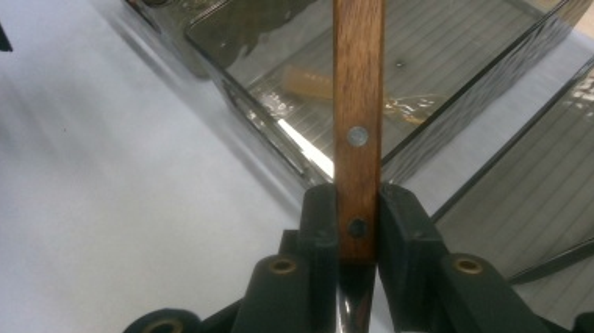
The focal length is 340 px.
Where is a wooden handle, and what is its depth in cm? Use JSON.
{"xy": [361, 227], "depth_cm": 8.9}
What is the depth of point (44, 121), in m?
0.29
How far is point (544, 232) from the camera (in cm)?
22.1
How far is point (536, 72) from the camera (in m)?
0.27
